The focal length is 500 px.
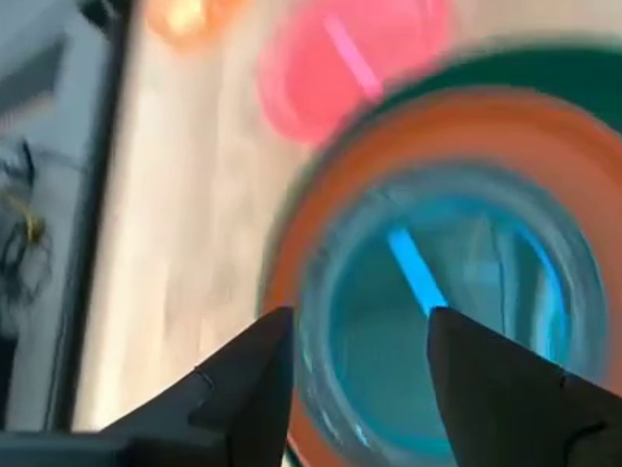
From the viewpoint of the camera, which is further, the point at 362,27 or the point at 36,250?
the point at 36,250

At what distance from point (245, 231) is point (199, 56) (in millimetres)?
218

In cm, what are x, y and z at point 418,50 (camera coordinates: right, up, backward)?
(7.3, 12.4, -34.3)

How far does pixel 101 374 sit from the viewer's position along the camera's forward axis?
17.63 inches

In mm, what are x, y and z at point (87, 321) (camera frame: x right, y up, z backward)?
(-216, -86, -485)

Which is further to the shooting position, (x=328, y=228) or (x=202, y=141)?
(x=202, y=141)

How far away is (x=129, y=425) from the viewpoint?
59 millimetres

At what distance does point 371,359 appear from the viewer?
256mm

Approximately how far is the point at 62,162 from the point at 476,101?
2.989 m

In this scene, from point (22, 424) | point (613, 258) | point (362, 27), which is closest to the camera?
point (613, 258)

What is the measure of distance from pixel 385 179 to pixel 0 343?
9.160ft

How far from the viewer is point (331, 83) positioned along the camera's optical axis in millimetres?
384

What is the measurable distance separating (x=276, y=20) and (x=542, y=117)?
30.2cm

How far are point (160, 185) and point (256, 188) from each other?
129 mm

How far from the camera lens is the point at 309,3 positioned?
0.426 m

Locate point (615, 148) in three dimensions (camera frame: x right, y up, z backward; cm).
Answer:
(11.5, 3.2, -18.8)

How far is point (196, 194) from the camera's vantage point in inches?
17.47

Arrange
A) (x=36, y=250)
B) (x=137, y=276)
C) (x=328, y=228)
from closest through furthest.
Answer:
(x=328, y=228), (x=137, y=276), (x=36, y=250)

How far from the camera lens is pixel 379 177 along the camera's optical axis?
0.880 ft

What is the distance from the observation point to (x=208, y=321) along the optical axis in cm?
38.8

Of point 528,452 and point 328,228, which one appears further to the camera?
point 328,228

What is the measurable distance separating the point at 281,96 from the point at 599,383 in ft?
1.032

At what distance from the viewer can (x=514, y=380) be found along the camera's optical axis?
71 millimetres
